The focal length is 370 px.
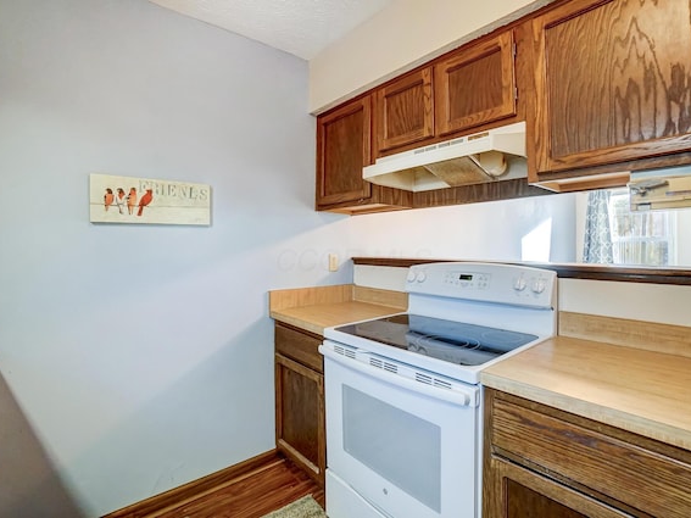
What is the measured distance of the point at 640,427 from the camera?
767mm

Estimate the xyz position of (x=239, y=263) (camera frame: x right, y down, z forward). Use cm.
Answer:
(-56, 3, 196)

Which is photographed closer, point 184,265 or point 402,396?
point 402,396

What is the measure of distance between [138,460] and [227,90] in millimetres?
1825

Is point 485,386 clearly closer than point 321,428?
Yes

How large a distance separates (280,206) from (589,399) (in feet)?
5.51

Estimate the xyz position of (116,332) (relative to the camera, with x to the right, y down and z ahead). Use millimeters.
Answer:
(-1002, 320, 1627)

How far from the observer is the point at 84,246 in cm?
155

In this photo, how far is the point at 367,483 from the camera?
1.42 metres

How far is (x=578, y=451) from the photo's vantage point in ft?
2.84

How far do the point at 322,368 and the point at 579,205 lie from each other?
2.12 m

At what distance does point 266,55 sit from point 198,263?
46.9 inches

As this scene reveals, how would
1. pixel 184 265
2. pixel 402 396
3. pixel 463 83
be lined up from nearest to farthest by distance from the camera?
pixel 402 396
pixel 463 83
pixel 184 265

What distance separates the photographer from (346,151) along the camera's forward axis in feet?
6.67

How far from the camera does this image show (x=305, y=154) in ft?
7.19

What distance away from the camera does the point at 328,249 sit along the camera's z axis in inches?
90.9

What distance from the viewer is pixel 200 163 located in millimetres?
1823

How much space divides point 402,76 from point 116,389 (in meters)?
1.91

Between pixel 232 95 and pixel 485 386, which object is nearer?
pixel 485 386

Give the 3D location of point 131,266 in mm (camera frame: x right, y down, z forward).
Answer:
(-955, 33, 1655)

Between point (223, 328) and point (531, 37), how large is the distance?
183cm

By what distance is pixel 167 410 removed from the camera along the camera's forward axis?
1765mm

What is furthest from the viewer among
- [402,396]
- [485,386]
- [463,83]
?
[463,83]
